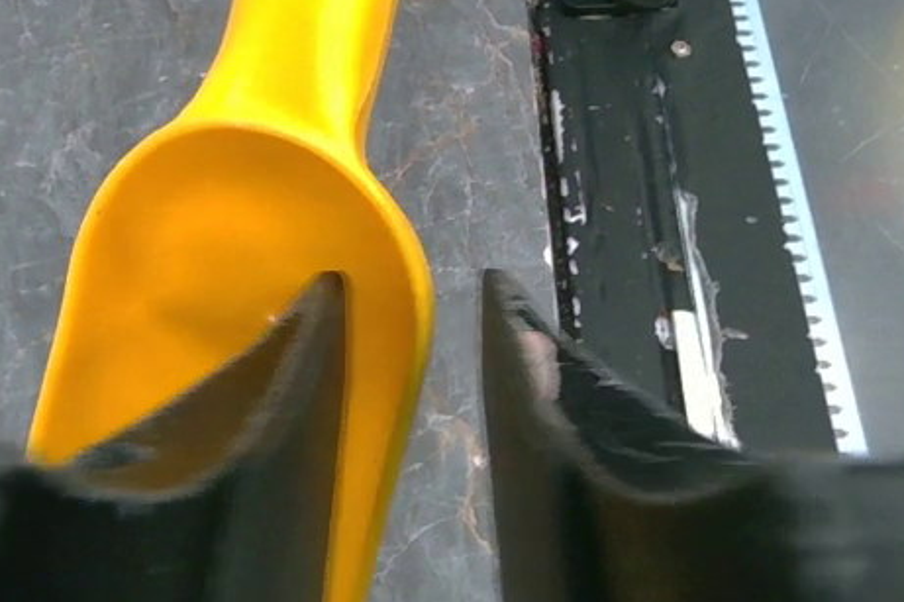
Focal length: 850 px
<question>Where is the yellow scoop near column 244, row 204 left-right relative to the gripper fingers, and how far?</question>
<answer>1.0 inches to the left.</answer>
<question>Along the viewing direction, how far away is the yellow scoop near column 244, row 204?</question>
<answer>5.1 inches.</answer>
